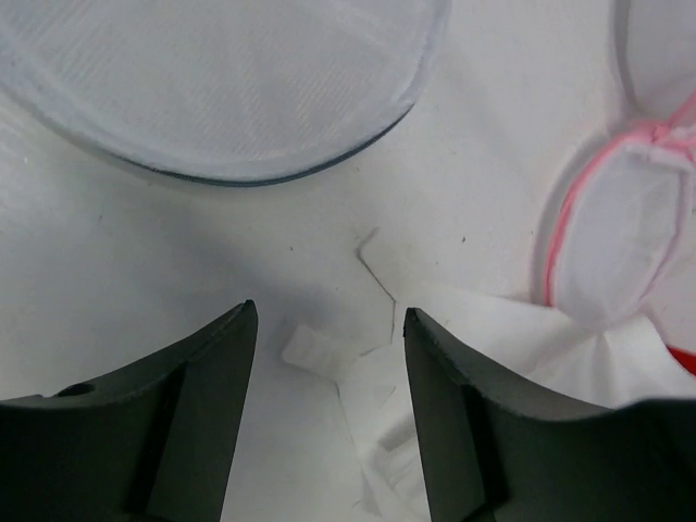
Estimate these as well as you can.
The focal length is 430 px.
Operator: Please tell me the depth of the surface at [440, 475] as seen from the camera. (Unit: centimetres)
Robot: around 9.2 centimetres
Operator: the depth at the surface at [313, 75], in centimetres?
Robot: around 15.9 centimetres
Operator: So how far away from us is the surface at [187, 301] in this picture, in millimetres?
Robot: around 176 millimetres
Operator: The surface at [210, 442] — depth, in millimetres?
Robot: around 102 millimetres
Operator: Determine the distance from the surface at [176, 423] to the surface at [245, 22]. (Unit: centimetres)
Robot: around 14.1 centimetres
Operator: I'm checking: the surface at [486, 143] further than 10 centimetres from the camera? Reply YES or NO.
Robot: YES
